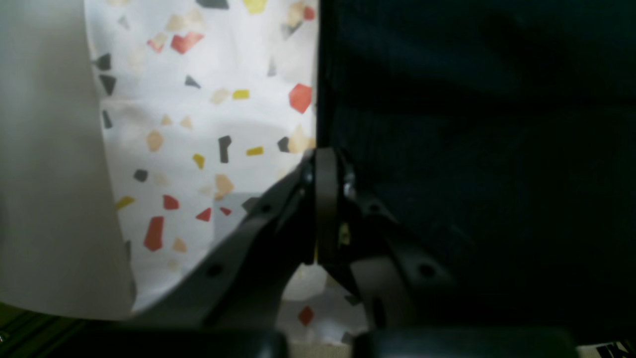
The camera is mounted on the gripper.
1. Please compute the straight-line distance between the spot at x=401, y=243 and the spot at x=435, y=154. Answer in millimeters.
84 mm
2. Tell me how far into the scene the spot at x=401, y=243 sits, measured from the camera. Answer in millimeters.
72 mm
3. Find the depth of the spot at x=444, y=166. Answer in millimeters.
141 mm
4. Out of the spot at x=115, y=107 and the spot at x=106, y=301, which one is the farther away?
the spot at x=106, y=301
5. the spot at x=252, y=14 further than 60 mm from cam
yes
